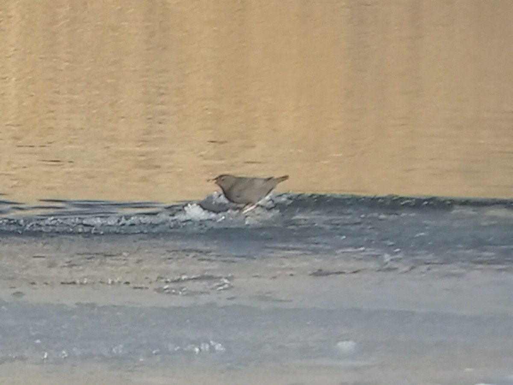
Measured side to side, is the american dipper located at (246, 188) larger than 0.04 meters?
yes
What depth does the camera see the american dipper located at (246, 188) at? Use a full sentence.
In this image, the depth of the american dipper located at (246, 188) is roughly 2.39 meters.
